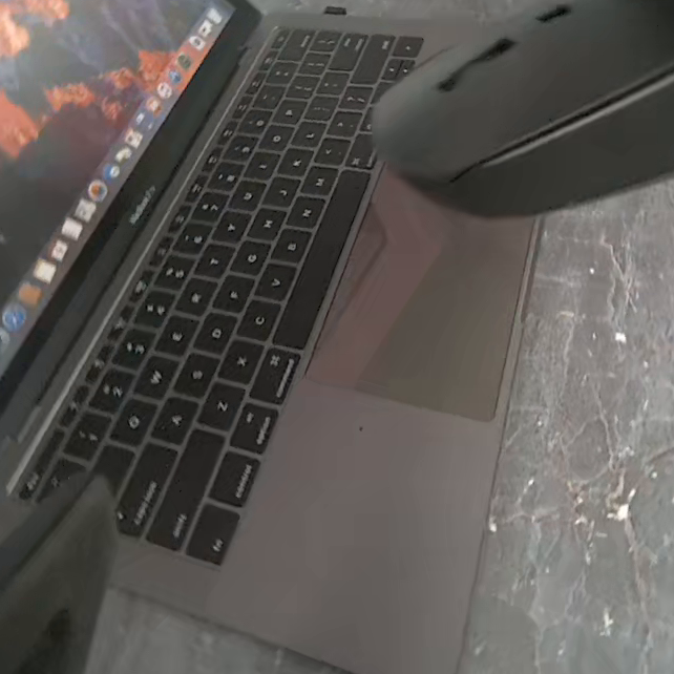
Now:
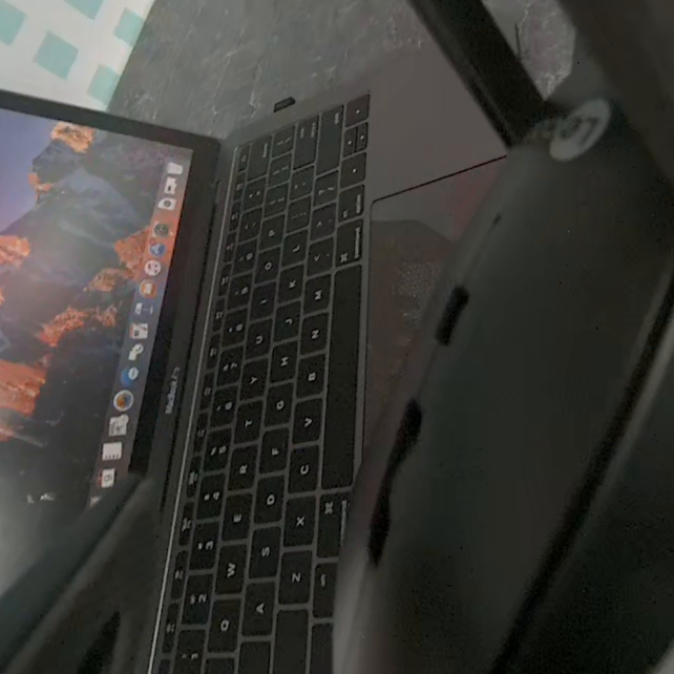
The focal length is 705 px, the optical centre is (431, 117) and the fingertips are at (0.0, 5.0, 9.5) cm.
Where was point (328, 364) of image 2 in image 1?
[311, 243]
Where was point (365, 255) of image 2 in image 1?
[376, 171]
